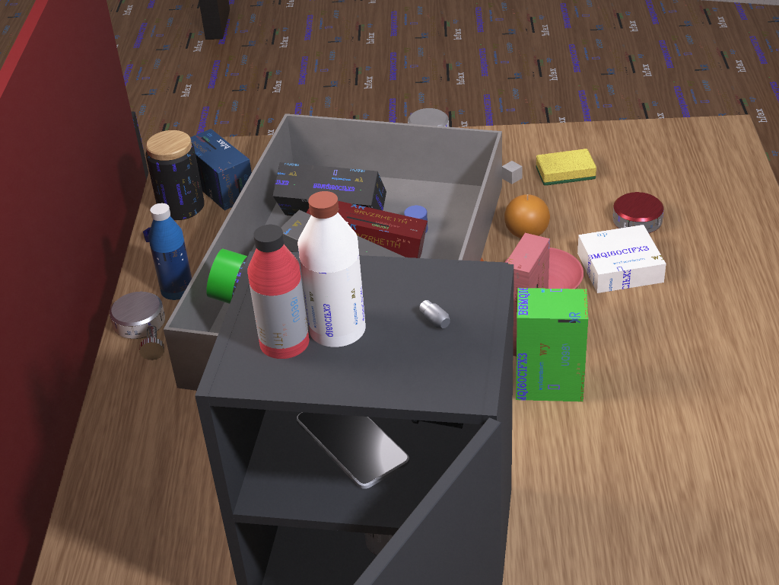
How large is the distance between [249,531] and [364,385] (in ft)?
1.022

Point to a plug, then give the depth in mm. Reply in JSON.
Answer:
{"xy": [434, 314], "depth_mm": 1337}

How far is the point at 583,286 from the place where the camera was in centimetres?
199.9

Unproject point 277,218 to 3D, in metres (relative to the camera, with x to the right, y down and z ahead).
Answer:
(-0.200, -0.131, 2.184)

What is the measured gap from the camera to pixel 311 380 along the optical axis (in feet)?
4.246

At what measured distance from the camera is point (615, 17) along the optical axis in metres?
4.453

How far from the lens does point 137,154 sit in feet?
7.954

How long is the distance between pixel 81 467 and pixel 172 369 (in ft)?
0.729

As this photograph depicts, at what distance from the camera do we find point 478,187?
2.224 m

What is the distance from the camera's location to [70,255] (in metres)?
1.964

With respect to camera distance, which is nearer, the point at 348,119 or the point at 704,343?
the point at 704,343

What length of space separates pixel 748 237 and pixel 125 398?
1.064m

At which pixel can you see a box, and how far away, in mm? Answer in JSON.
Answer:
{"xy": [621, 258], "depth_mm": 1983}

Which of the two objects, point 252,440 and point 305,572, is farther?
point 305,572

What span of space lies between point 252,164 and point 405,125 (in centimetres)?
32.9

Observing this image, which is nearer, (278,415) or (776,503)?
(278,415)

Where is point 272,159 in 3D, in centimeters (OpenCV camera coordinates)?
(-20.8, -23.6, 217.5)

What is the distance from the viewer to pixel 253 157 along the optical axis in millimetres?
2347

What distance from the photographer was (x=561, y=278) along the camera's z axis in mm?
2007
